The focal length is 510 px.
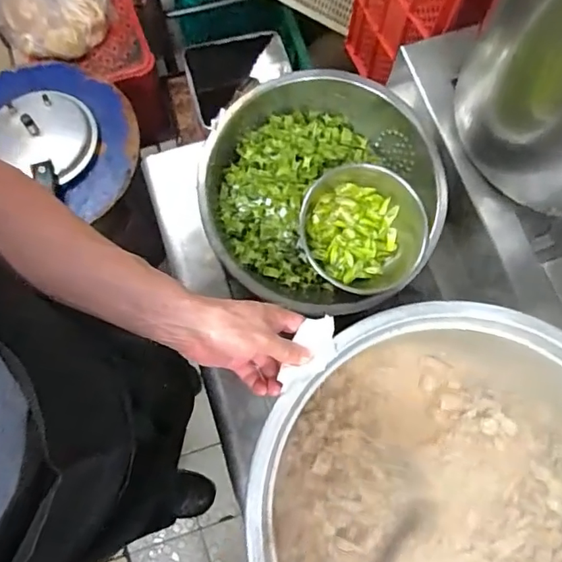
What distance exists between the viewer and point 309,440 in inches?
24.51

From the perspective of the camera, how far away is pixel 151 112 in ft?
5.030

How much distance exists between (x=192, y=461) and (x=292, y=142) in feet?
3.370

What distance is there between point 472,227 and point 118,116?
868 mm

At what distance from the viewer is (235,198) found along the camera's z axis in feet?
2.349

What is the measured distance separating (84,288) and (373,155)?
481 millimetres

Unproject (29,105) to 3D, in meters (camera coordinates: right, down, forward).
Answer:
(-0.585, -0.406, 1.189)

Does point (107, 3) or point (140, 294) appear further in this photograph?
point (107, 3)

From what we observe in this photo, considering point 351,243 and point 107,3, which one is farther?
point 107,3

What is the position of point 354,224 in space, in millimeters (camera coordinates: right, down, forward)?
(99, -75, 704)

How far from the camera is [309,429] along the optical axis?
0.625 metres

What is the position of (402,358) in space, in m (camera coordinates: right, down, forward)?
(0.169, 0.109, 0.723)

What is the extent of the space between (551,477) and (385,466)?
0.696 feet

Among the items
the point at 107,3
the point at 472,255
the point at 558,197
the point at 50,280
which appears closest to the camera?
the point at 50,280

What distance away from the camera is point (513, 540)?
2.032 ft

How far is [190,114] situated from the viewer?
154.1cm

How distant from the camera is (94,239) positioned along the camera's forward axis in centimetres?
47.1

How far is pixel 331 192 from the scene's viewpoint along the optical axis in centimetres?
71.8

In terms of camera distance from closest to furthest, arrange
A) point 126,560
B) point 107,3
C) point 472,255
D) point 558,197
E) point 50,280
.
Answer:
point 50,280 < point 558,197 < point 472,255 < point 126,560 < point 107,3

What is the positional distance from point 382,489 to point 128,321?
1.216 ft

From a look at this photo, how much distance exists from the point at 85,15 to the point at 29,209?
3.918ft

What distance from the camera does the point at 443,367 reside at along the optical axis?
71.1 centimetres
